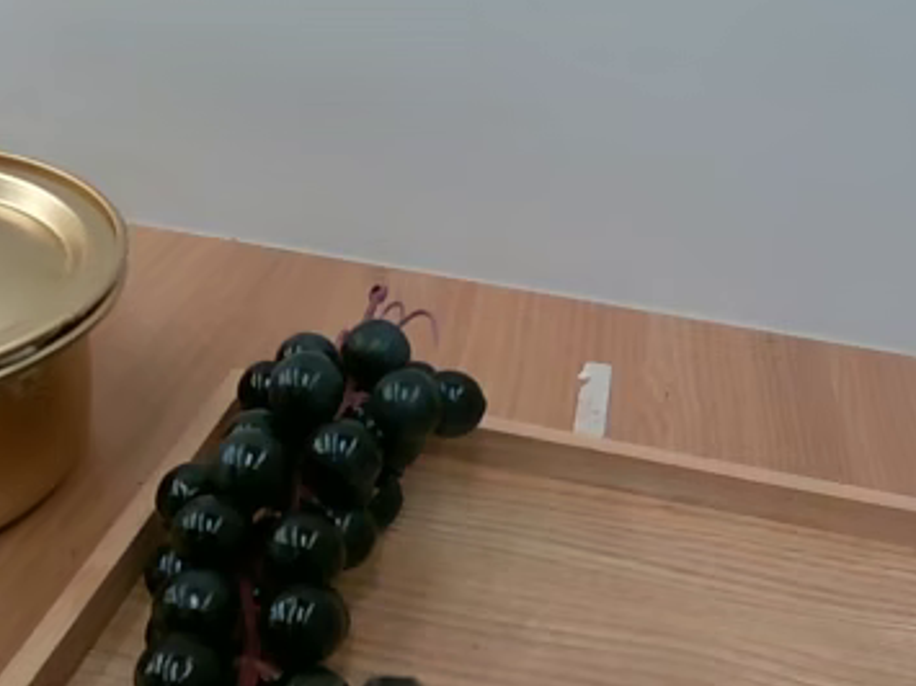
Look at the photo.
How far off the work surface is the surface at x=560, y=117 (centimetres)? about 8.5 cm
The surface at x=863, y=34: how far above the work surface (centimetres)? about 13.7 cm
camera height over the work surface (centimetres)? about 22.1 cm
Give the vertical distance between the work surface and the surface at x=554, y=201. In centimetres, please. about 4.6 cm
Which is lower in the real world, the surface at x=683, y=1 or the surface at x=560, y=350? the surface at x=560, y=350
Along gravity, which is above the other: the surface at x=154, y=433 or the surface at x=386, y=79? the surface at x=386, y=79
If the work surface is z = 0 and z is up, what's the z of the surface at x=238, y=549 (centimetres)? about 4.7 cm
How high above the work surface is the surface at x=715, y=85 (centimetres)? about 10.8 cm
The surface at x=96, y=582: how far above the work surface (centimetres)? about 2.5 cm
